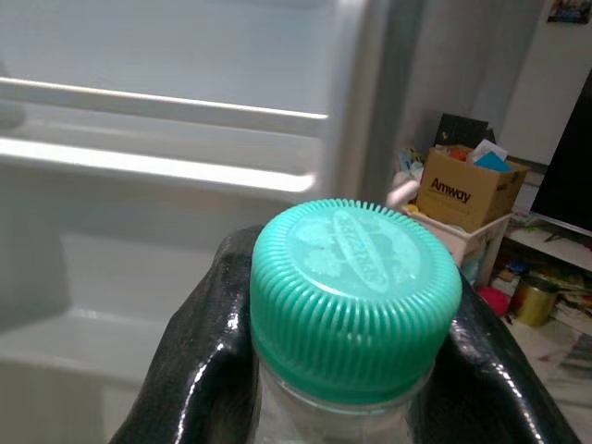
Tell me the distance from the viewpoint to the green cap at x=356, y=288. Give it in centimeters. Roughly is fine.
From the lens, the green cap at x=356, y=288 is about 6 cm away.
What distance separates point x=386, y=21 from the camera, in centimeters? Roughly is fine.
Looking through the camera, point x=386, y=21 is about 22 cm away.
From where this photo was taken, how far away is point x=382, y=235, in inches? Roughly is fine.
Along the camera's viewing axis, point x=382, y=235 is 3 in out.
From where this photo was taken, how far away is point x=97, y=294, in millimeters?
The distance between the lens and point x=97, y=294 is 385 mm.
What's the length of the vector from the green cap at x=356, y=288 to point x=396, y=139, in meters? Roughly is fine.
Going straight from the green cap at x=356, y=288 to point x=396, y=139 covers 0.23 m.
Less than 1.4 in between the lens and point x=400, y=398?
no
